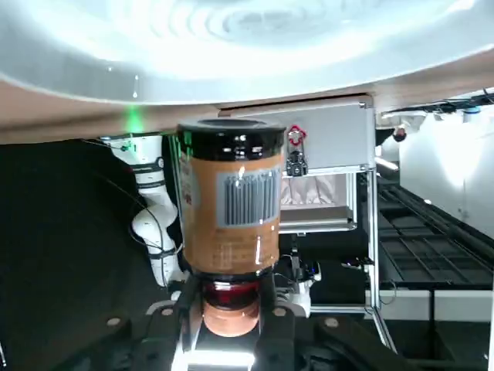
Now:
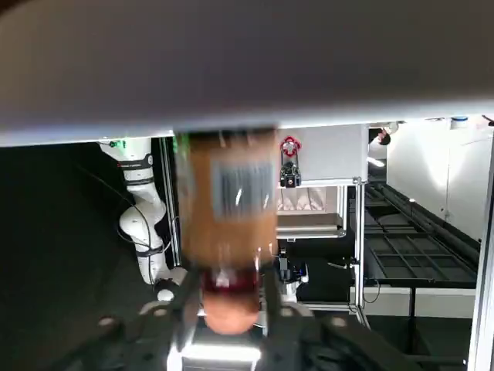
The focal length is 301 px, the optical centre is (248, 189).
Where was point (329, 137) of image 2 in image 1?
[334, 124]
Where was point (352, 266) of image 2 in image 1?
[366, 267]
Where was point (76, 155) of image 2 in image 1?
[89, 160]
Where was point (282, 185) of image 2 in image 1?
[288, 174]
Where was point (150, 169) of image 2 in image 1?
[161, 172]
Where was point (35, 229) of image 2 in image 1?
[51, 231]
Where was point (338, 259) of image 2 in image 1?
[351, 259]
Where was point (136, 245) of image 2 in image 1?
[148, 247]
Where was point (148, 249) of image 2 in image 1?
[161, 251]
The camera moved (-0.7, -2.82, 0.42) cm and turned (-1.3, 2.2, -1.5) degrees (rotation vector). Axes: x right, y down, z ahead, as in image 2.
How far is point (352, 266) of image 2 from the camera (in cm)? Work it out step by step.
Match in image 1: (366, 267)
Lens distortion: small
Corrected for the turn = (366, 267) rotated by (1.3, -2.2, 1.5) degrees = (350, 262)
Shift in y = 262 - 266 = -4 px, too small to triangulate
Depth ≈ 181.5 cm
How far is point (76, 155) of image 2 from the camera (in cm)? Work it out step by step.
Match in image 1: (89, 160)
Lens distortion: small
Corrected for the turn = (89, 160) rotated by (1.3, -2.2, 1.5) degrees = (74, 148)
Shift in y = 148 - 155 = -7 px, too small to triangulate
Depth ≈ 104.7 cm
